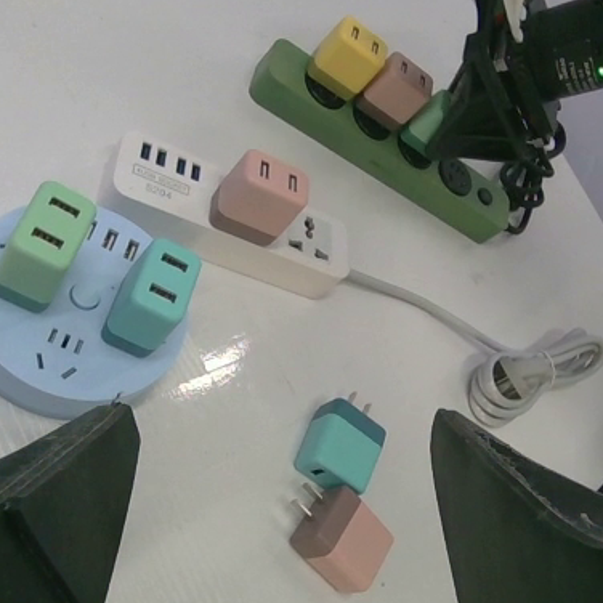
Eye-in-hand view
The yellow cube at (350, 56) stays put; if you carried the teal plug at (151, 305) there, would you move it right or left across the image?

Right

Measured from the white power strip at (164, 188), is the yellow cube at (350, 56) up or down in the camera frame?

Up

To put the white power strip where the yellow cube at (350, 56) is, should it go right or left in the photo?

Right

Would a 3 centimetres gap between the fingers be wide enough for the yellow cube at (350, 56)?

No

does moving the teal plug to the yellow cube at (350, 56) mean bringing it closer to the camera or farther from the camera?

Farther

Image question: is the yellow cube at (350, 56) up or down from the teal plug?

Up

